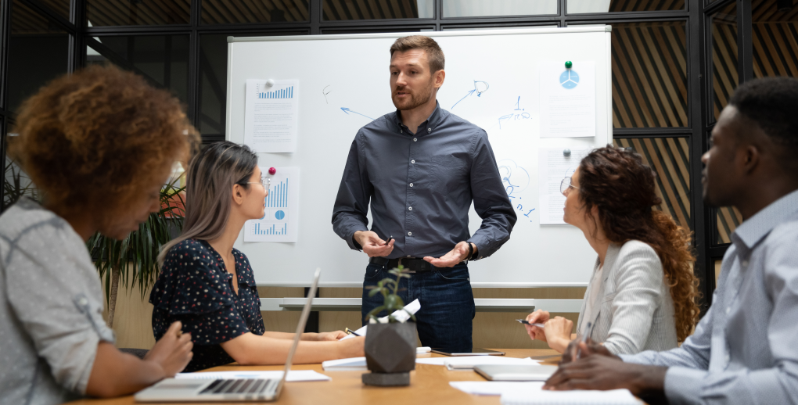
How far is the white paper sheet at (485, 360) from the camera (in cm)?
157.7
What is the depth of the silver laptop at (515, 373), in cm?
129.2
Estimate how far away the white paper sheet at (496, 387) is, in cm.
114.5
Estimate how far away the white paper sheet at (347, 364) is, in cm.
147.3
